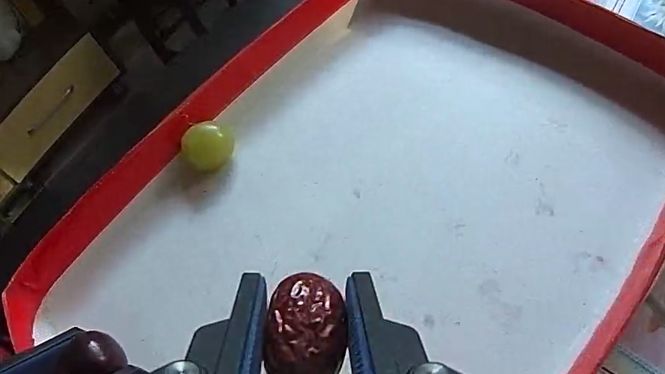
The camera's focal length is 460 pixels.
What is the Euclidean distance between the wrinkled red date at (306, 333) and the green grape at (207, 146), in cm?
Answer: 13.1cm
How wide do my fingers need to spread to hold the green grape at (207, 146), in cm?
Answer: 2.7cm
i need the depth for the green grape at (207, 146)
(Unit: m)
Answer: 0.216m
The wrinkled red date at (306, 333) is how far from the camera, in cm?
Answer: 10.4cm
